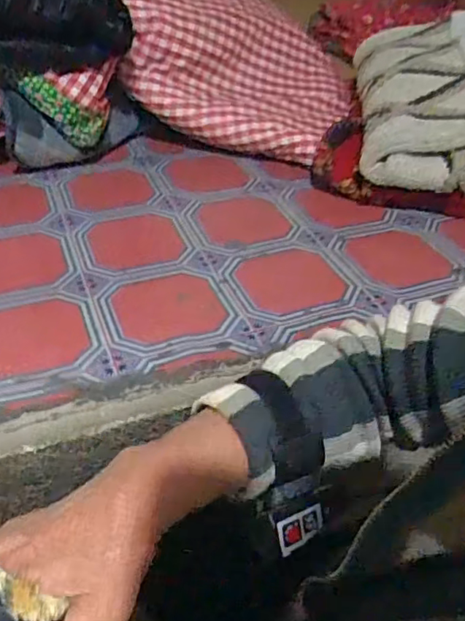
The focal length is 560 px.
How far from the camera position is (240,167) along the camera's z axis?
1111 mm

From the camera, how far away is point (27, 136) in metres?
0.946

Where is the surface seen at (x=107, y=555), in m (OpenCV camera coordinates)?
(-0.062, 0.122, 0.272)

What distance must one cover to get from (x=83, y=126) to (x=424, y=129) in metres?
0.538

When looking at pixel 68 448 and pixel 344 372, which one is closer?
pixel 344 372

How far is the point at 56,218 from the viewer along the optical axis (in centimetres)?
86.5

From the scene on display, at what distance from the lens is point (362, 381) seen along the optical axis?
0.357m

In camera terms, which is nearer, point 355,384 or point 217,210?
point 355,384

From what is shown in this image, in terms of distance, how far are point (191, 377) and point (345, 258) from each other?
0.316 meters

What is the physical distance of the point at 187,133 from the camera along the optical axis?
3.489ft

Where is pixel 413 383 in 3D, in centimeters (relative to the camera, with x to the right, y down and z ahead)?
(11.0, 4.4, 33.8)

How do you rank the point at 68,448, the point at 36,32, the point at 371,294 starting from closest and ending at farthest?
1. the point at 68,448
2. the point at 371,294
3. the point at 36,32

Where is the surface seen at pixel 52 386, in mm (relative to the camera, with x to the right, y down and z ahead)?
(-187, 80, 585)

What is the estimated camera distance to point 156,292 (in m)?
0.726

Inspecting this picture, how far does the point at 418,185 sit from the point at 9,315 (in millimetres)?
612

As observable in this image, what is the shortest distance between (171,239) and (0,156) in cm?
33.5

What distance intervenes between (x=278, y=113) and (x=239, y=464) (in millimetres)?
851

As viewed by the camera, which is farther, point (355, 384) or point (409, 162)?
point (409, 162)

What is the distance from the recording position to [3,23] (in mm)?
822

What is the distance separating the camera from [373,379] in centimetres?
35.6

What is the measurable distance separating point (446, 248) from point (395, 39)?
1.562ft

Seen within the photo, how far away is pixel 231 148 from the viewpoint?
1043 mm

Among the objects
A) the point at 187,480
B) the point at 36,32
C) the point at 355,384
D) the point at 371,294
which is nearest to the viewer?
the point at 187,480
